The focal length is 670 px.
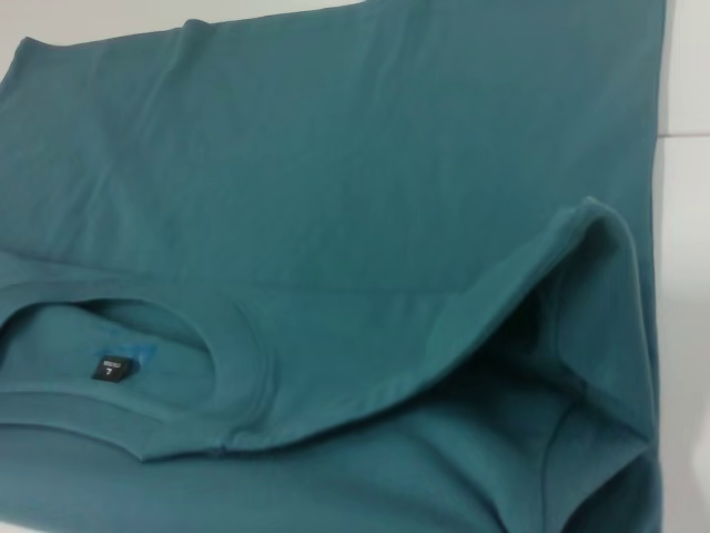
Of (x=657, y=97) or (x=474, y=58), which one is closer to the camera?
(x=657, y=97)

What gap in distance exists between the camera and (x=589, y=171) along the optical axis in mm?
347

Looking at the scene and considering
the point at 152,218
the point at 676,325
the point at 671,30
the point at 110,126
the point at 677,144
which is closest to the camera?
the point at 676,325

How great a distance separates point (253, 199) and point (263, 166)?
26 millimetres

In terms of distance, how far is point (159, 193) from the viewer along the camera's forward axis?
1.476 ft

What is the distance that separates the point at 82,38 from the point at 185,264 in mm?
328

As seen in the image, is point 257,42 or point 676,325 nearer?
point 676,325

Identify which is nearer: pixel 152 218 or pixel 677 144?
pixel 677 144

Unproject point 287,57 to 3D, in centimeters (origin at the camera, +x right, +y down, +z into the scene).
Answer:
(-5.2, -14.9, 47.4)

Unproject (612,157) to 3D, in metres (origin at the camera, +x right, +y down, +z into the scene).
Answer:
(0.128, -0.058, 0.346)

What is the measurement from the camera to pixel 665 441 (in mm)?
255

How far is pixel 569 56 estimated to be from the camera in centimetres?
39.3

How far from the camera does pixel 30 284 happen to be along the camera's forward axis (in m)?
0.418

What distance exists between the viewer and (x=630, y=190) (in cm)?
33.0

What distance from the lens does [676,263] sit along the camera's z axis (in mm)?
295

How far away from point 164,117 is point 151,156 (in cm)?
3.6

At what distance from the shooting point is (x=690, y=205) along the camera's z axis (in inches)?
12.28

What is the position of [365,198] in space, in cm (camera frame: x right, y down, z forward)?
(0.2, -4.2, 39.2)

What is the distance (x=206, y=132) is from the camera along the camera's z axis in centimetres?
46.8

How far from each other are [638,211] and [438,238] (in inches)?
3.91

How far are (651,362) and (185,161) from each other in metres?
0.321

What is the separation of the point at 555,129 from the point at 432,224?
0.278 ft

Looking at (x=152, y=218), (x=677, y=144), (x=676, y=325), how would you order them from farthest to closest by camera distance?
(x=152, y=218) → (x=677, y=144) → (x=676, y=325)
